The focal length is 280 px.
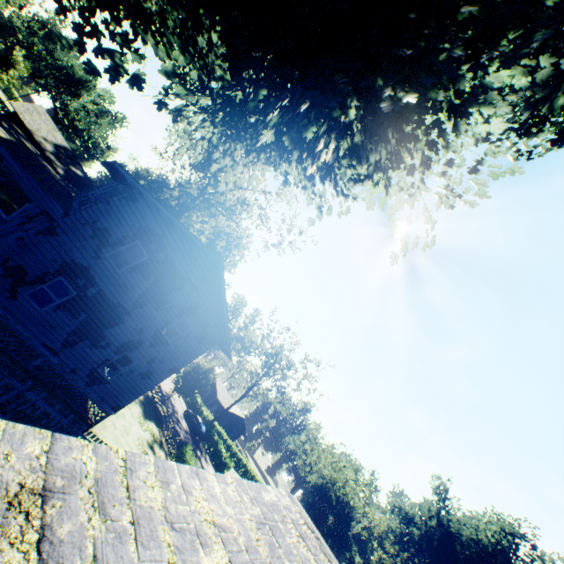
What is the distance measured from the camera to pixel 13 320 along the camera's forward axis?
12.0 m

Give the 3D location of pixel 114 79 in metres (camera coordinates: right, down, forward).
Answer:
(-7.38, -8.89, 12.40)

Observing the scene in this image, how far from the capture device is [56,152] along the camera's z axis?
31766mm

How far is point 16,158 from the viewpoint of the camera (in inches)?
435

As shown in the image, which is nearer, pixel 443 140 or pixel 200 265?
pixel 443 140

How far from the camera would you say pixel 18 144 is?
14.6 metres

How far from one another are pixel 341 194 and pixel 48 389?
16.5 m

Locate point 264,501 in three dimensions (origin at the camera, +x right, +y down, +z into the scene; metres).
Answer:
(-0.25, 3.26, 4.18)

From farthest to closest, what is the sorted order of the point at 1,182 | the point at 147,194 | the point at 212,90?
the point at 1,182 > the point at 147,194 > the point at 212,90

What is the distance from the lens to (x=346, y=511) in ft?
214

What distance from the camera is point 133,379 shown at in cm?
1591

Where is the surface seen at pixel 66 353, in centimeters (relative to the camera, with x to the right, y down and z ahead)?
(-1041, 347, 1362)

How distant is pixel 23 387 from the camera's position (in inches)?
376

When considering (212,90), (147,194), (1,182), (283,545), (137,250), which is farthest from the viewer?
(1,182)

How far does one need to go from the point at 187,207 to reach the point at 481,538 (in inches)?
2760

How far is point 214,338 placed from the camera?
18.0 meters

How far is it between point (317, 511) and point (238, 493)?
78432mm

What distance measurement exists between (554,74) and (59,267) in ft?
52.0

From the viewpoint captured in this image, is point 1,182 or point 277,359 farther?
point 277,359

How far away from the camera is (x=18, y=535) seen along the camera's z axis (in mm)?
1748

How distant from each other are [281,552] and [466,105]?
20.0 feet

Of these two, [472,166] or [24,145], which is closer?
[472,166]

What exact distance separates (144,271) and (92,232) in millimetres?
2862
